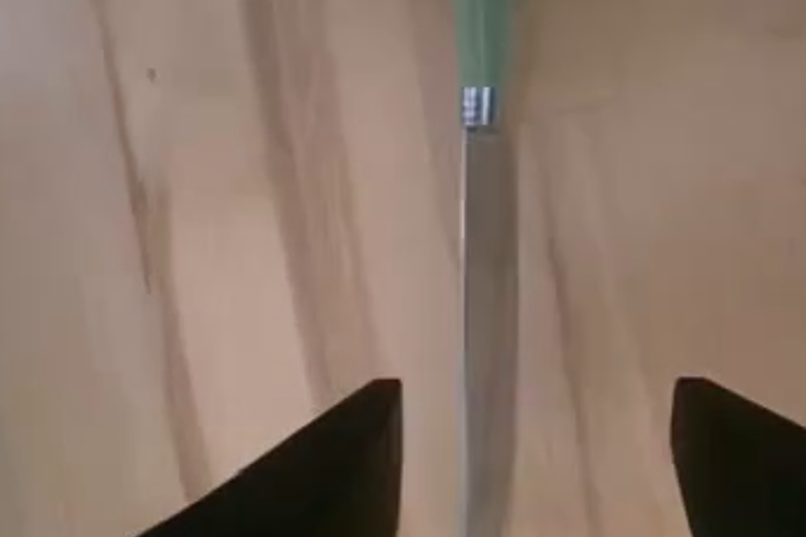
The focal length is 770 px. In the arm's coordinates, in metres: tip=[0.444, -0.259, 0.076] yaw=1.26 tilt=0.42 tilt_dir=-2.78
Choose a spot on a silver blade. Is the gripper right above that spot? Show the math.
Silver blade: pixel (484, 335)
Where the gripper would land: (596, 364)
Gap right in the picture ≈ -0.028 m
Gap up in the picture ≈ 0.006 m
Picture right, in the arm's axes = (cos(yaw), sin(yaw)) = (cos(1.26), sin(1.26)) = (0.306, 0.952)
Picture up, in the arm's axes = (-sin(yaw), cos(yaw)) = (-0.952, 0.306)
Move = gap right × picture right + gap up × picture up = -0.028 × (0.306, 0.952) + 0.006 × (-0.952, 0.306) = (-0.014, -0.025) m
New position = tip + move = (0.444, -0.259) + (-0.014, -0.025) = (0.430, -0.284) m
Length of the move = √((-0.014)² + (-0.025)²) = 0.029 m
Lined up (within 0.02 m)? 0.029 ≥ 0.02, so no
